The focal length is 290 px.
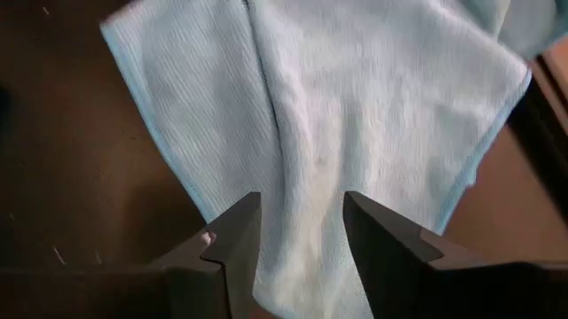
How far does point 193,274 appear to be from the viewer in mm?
41

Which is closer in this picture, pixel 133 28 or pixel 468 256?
pixel 468 256

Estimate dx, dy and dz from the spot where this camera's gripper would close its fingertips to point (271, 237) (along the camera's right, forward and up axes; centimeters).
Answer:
(-1.7, 4.6, -2.4)

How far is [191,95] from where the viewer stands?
154 millimetres

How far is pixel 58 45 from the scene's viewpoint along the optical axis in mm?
147

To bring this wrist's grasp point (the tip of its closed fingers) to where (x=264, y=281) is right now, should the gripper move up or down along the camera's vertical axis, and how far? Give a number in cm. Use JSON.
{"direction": "down", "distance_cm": 4.7}

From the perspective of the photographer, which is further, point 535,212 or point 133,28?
point 535,212

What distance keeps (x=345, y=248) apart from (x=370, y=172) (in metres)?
0.045

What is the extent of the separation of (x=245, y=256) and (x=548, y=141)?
213 mm

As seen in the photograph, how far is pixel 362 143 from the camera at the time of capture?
6.62 inches

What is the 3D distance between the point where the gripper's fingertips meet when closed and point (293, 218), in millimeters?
51

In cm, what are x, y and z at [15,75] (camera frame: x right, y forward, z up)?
(-13.3, 14.2, 4.1)

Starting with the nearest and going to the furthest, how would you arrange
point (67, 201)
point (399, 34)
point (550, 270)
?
point (550, 270) < point (67, 201) < point (399, 34)

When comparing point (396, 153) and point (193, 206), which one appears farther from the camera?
point (396, 153)

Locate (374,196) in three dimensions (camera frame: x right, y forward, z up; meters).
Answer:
(0.053, 0.166, -0.022)

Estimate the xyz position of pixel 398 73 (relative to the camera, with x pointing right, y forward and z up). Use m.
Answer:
(0.067, 0.168, 0.049)

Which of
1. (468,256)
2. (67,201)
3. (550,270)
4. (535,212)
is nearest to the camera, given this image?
(550,270)

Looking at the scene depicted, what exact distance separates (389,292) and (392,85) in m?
0.129

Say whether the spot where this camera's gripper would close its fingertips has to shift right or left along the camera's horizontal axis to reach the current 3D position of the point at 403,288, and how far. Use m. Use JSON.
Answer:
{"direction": "right", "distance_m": 0.018}

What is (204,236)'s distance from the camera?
6.9 cm

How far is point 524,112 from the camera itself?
18.4cm

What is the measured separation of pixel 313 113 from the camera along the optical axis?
0.164 meters

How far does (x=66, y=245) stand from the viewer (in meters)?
0.139

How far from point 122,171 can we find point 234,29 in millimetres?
93

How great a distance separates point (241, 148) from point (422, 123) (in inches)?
4.27

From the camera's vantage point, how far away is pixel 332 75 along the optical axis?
0.548 ft

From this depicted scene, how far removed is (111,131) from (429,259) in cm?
15.1
